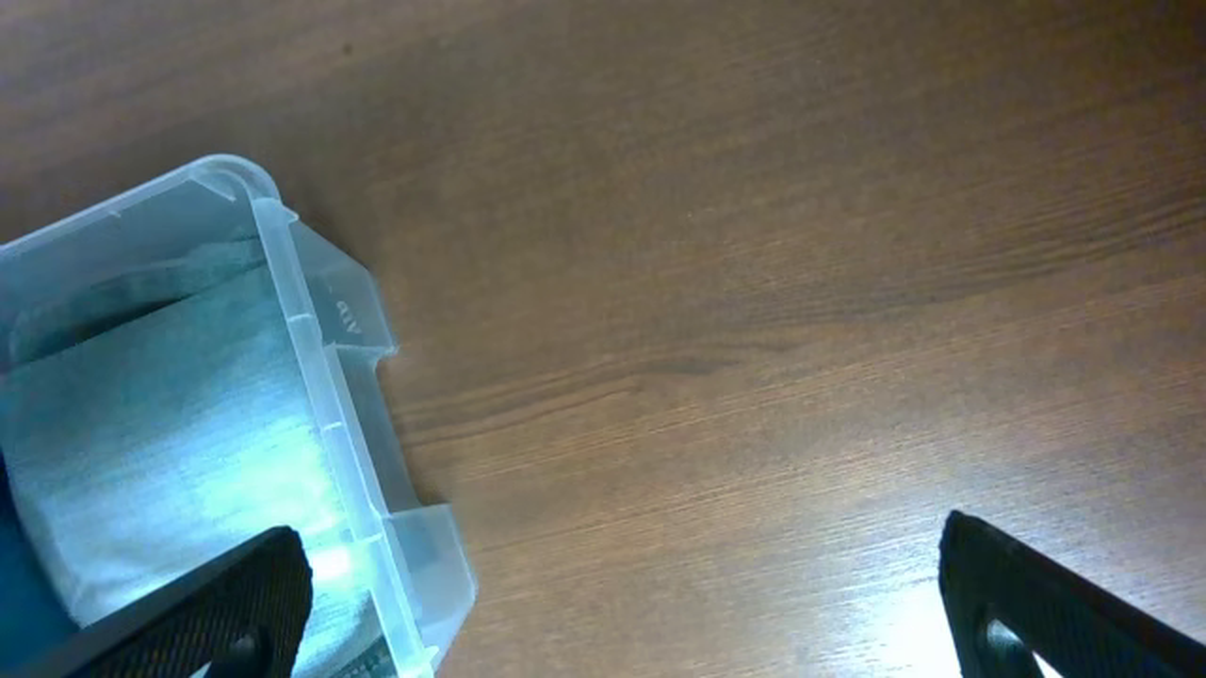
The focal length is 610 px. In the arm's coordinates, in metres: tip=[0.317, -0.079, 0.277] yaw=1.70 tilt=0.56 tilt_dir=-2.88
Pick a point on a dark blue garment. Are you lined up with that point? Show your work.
Dark blue garment: at (34, 622)
Going straight down, the gripper lands at: (639, 451)
Offset right in the image ≈ -0.334 m
Offset up in the image ≈ -0.093 m
Image right, in the arm's axes = (cos(yaw), sin(yaw)) = (cos(1.70), sin(1.70)) = (-0.129, 0.992)
Image up, in the arm's axes = (-sin(yaw), cos(yaw)) = (-0.992, -0.129)
Move = offset right × image right + offset up × image up = -0.334 × (-0.129, 0.992) + (-0.093) × (-0.992, -0.129) = (0.135, -0.319) m
Goal = tip + move = (0.317, -0.079) + (0.135, -0.319) = (0.452, -0.398) m
Distance to move = √(0.135² + (-0.319)²) = 0.346 m
Lined up (within 0.02 m)? 0.346 ≥ 0.02, so no
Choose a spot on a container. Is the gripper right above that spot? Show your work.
Container: at (211, 200)
Going straight down, the gripper lands at: (639, 451)
Offset right in the image ≈ -0.209 m
Offset up in the image ≈ 0.127 m
Image right, in the arm's axes = (cos(yaw), sin(yaw)) = (cos(1.70), sin(1.70)) = (-0.129, 0.992)
Image up, in the arm's axes = (-sin(yaw), cos(yaw)) = (-0.992, -0.129)
Move = offset right × image right + offset up × image up = -0.209 × (-0.129, 0.992) + 0.127 × (-0.992, -0.129) = (-0.099, -0.224) m
Goal = tip + move = (0.317, -0.079) + (-0.099, -0.224) = (0.218, -0.303) m
Distance to move = √((-0.099)² + (-0.224)²) = 0.245 m
Lined up (within 0.02 m)? 0.245 ≥ 0.02, so no
